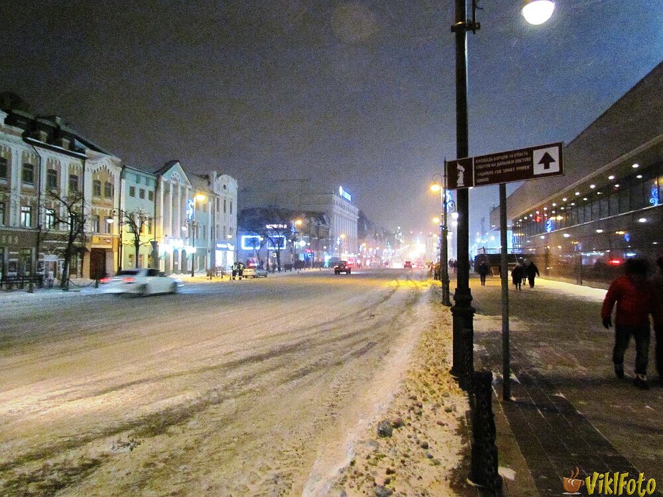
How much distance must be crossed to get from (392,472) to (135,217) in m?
45.1

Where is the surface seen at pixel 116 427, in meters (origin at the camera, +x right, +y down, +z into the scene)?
(-2.36, 1.97, 4.90)

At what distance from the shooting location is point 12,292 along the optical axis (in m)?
24.1

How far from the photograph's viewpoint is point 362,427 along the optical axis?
4.72m

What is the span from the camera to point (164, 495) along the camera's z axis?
3486 mm

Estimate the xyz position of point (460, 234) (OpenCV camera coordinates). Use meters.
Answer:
(1.97, -0.22, 6.82)

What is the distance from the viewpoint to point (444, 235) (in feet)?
62.4

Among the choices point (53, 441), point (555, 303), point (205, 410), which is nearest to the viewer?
point (53, 441)

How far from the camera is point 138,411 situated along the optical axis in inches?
213

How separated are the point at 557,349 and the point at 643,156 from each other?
47.4ft

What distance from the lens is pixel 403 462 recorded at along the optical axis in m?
3.87

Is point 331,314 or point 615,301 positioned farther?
point 331,314

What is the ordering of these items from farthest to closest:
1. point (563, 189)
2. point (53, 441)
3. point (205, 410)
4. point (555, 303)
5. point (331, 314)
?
1. point (563, 189)
2. point (555, 303)
3. point (331, 314)
4. point (205, 410)
5. point (53, 441)

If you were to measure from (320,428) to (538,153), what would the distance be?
4003 mm

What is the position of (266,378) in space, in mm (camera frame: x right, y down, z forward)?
(-1029, 2043, 7031)

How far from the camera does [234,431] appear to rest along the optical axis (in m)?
4.79

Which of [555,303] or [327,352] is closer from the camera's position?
[327,352]

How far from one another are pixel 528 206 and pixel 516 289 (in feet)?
61.4

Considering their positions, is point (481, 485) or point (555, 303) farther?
point (555, 303)

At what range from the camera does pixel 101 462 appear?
159 inches

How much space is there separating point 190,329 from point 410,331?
5785 mm

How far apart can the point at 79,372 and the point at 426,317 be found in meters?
9.85

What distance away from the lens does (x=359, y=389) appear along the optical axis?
253 inches
